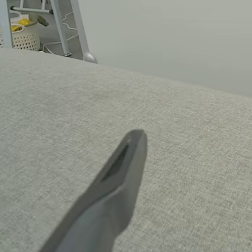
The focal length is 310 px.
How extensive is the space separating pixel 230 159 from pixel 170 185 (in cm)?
5.2

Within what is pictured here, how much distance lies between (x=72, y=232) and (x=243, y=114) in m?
0.246

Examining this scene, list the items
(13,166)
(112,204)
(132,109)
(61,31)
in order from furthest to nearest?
(61,31) > (132,109) > (13,166) > (112,204)

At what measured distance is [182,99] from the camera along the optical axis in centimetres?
32.5

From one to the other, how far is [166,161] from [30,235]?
0.318ft

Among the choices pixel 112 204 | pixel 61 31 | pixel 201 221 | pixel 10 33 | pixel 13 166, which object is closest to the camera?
pixel 112 204

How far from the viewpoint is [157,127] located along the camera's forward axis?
0.274 metres

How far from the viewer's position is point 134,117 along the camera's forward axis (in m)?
0.295

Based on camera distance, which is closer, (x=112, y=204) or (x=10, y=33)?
(x=112, y=204)

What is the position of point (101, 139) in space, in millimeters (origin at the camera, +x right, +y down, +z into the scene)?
(-19, 12, 269)

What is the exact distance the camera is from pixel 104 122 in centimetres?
29.3

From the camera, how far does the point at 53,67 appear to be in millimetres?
450

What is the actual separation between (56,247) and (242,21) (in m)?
0.508

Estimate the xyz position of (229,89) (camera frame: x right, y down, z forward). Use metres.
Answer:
(0.197, -0.069, 0.570)

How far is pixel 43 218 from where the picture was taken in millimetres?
206

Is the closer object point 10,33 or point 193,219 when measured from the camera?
point 193,219

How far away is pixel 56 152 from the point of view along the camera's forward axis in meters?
0.263

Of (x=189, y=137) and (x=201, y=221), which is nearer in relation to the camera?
(x=201, y=221)

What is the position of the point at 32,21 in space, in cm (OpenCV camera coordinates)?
(-44.0, -50.8, 160.5)

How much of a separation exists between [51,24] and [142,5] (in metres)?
1.330

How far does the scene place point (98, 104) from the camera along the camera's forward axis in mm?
327

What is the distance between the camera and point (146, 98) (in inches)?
13.11

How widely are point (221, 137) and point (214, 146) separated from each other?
0.014 m
